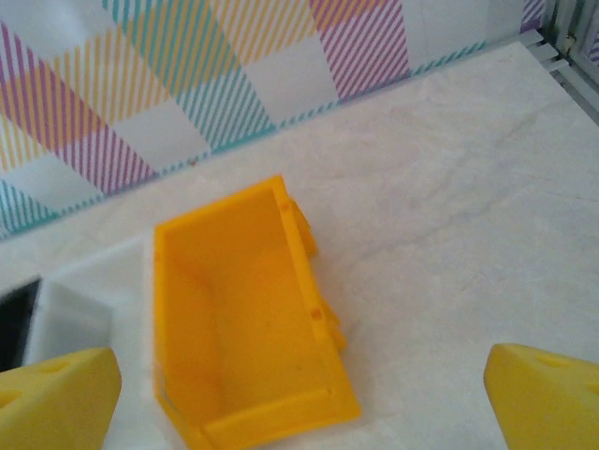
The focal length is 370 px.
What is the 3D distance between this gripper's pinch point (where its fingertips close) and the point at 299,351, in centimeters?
21.6

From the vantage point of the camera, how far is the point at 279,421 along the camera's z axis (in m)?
0.243

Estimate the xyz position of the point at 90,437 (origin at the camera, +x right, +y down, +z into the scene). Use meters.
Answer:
(-0.046, 0.047, 0.082)

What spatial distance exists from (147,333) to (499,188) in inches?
12.02

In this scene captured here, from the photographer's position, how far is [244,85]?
41.6 cm

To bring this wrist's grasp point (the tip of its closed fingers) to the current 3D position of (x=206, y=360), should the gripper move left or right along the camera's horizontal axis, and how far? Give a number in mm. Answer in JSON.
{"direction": "left", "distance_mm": 72}

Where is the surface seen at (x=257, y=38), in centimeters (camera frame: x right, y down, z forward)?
(-3.8, -19.2, 37.6)

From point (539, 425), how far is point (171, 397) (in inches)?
8.82

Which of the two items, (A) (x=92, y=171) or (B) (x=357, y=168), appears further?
(A) (x=92, y=171)

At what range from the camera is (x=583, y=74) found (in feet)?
1.153

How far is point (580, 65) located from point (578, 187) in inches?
6.13

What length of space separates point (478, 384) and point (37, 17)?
47.0 centimetres

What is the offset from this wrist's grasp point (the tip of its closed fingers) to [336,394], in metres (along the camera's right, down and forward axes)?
(0.025, 0.071, 0.139)

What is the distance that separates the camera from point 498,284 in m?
0.275

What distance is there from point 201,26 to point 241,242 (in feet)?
0.706

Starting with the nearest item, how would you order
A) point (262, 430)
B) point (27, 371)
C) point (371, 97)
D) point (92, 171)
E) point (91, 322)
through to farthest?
point (27, 371) < point (262, 430) < point (91, 322) < point (371, 97) < point (92, 171)

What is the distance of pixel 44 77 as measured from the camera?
372mm

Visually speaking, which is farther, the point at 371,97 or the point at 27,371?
the point at 371,97

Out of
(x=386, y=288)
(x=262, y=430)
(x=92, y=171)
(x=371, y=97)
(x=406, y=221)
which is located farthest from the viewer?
(x=92, y=171)

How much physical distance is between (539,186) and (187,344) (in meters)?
0.311

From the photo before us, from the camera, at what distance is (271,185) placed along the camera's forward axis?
29.6 cm

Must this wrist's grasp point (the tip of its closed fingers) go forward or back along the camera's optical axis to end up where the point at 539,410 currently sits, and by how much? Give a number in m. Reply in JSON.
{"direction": "back", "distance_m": 0.019}

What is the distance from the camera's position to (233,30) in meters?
0.365

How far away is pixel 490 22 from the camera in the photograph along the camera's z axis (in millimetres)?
400

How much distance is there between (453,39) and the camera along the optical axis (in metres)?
0.411

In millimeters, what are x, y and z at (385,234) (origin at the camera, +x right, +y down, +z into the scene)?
(80, 8, 327)

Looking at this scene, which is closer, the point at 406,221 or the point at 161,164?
the point at 406,221
